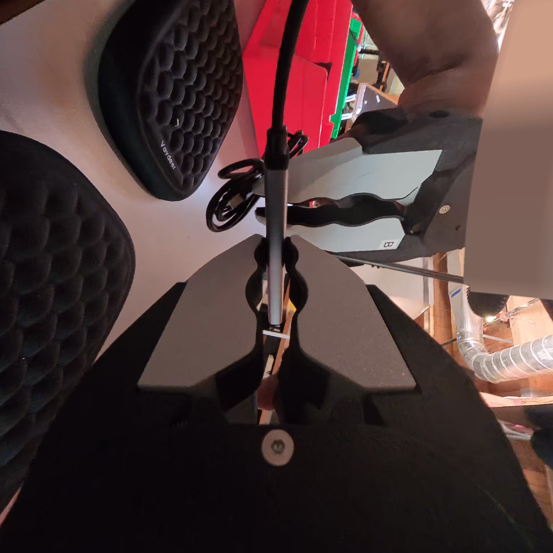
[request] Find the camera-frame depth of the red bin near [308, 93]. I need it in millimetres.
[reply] approx. 312 mm
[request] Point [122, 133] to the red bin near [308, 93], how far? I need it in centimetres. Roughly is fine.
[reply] approx. 24 cm
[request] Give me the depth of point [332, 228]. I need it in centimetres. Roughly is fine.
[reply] approx. 15 cm
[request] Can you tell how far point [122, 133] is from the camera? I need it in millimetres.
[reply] approx. 160 mm
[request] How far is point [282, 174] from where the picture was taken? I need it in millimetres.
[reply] approx. 96 mm
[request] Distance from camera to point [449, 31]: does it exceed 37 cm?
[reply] no
